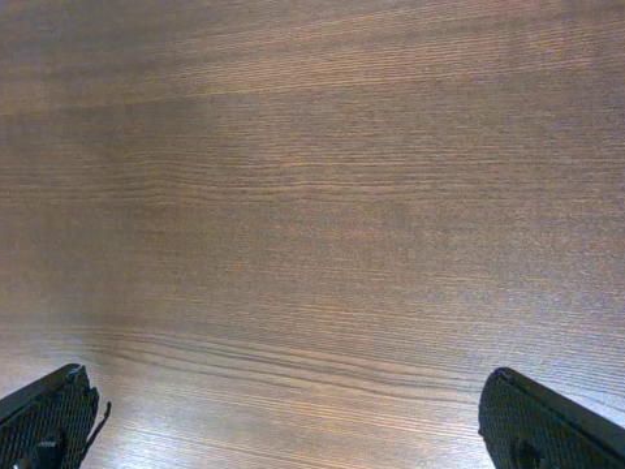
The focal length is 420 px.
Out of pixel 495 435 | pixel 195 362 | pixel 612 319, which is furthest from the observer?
pixel 195 362

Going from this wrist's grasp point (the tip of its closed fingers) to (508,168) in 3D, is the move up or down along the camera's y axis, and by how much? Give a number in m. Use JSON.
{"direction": "up", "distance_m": 0.089}

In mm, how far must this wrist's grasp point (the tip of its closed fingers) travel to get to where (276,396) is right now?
319

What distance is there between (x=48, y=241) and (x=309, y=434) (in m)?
0.343

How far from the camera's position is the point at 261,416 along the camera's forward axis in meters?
0.392

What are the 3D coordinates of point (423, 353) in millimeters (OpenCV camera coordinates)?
(94, 101, 366)

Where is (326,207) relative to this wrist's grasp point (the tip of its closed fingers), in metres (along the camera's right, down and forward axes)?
(0.018, -0.059, 0.292)

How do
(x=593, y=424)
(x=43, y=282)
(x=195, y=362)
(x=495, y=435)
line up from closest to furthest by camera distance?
(x=593, y=424) < (x=495, y=435) < (x=195, y=362) < (x=43, y=282)

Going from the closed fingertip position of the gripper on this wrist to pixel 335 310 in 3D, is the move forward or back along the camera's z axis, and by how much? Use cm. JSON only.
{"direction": "forward", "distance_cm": 28.7}

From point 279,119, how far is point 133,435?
34.9cm

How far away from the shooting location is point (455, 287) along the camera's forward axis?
14.29 inches

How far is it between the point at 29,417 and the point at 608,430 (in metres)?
0.094

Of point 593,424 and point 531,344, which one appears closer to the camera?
point 593,424

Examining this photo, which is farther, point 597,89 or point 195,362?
point 195,362

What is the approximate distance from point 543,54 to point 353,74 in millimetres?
155

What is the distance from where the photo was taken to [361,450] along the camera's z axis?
373 millimetres

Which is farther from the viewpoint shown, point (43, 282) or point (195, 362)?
point (43, 282)

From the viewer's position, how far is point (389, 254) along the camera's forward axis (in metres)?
0.374

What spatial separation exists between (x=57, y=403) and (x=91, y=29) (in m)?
0.489

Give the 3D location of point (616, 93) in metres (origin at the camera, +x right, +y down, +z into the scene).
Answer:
(0.238, -0.111, 0.344)

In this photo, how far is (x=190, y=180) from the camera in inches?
16.37

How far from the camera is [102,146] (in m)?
0.438

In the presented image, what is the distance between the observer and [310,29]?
0.396 metres

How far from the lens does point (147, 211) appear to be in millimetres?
424

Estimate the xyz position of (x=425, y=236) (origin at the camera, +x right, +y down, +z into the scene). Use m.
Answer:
(0.096, 0.002, 0.369)

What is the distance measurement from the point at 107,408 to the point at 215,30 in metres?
0.403

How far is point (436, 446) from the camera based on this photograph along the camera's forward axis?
361 mm
